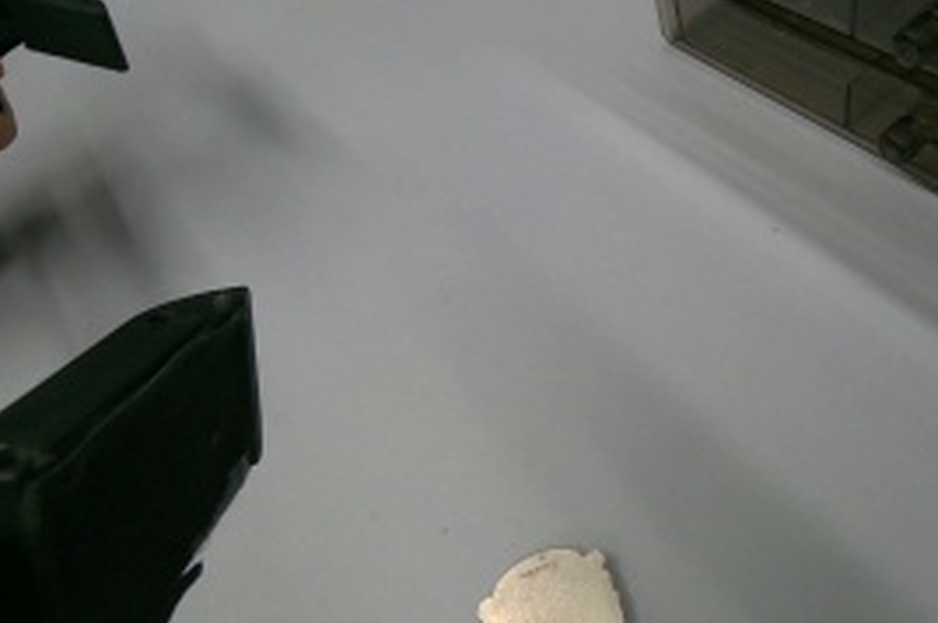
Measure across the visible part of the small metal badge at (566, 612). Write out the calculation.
Physical span ≈ 3.5 cm
Opposite edges: (481, 612), (621, 612)
Span in pixels = 621 - 481 = 140 px
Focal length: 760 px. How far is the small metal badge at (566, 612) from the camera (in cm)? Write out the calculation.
Distance from the camera = focal length × physical span / span in pixels = 760 × 3.5 / 140 = 19.0 cm
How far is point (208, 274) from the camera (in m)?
0.28
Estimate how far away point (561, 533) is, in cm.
19.2
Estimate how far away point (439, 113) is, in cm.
29.7
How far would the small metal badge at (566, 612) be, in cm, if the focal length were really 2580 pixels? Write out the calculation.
Distance from the camera = focal length × physical span / span in pixels = 2580 × 3.5 / 140 = 64.5 cm
